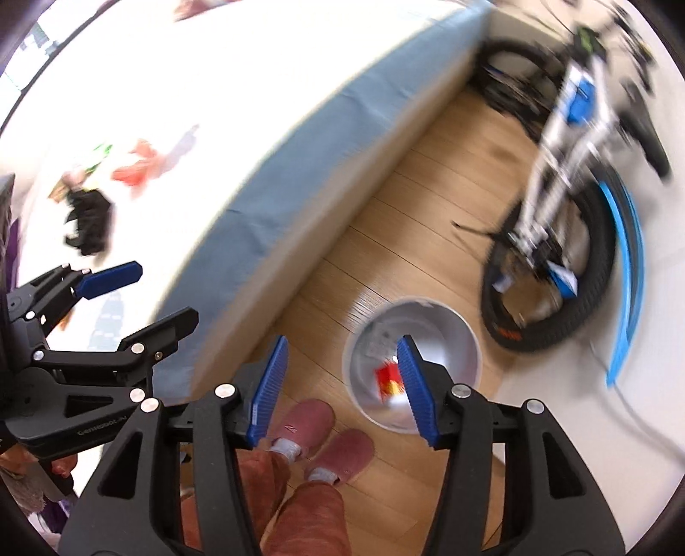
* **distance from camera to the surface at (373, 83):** 34.6 cm
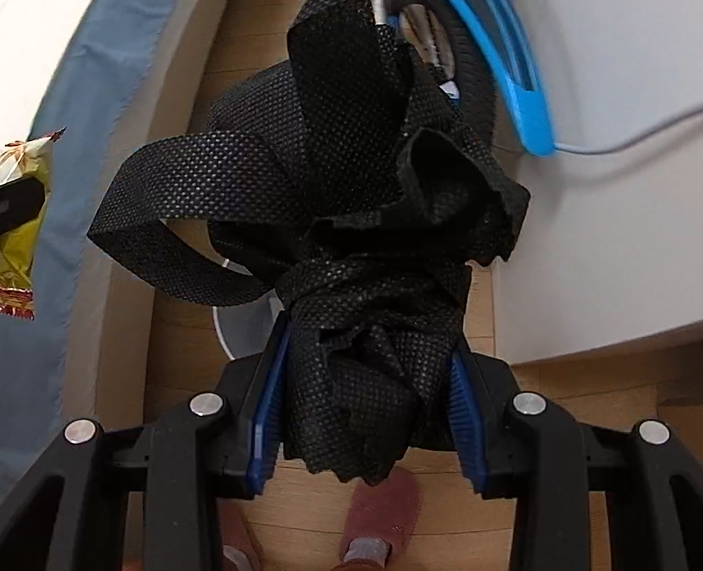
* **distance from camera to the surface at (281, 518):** 70.2 cm
